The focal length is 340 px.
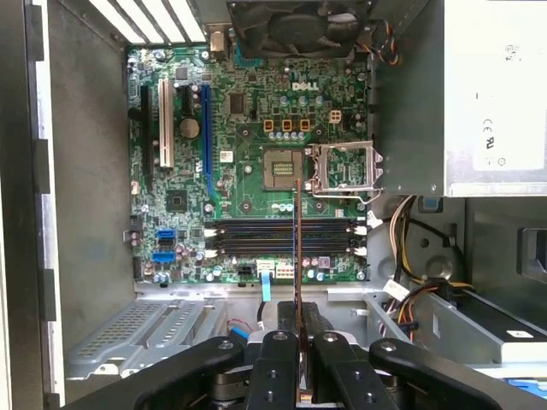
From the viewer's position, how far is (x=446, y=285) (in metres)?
0.293

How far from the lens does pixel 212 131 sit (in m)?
0.346

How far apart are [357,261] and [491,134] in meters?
0.185

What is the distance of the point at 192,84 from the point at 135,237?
16.6cm

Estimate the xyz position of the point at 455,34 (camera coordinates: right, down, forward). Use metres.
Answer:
(0.109, -0.104, 0.200)

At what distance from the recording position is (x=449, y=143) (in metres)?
0.205

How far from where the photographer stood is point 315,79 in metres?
0.342

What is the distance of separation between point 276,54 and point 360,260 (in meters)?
0.216

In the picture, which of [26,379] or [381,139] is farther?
[381,139]

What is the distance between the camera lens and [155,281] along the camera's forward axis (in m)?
0.350

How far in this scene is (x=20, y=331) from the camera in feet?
0.649

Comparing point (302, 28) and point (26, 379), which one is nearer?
point (26, 379)

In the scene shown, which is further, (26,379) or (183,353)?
(26,379)

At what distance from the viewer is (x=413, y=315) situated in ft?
1.107

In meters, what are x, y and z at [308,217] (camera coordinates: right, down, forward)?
(0.036, 0.009, 0.349)

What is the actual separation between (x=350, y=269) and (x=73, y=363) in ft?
0.837

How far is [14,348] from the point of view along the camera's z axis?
19.8cm
